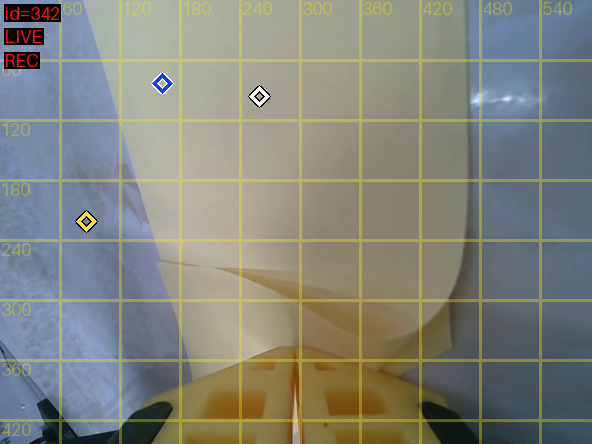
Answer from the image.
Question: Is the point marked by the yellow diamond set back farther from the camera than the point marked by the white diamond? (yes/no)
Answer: yes

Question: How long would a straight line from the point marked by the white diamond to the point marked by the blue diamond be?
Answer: about 34 mm

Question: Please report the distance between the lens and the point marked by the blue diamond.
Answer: about 92 mm

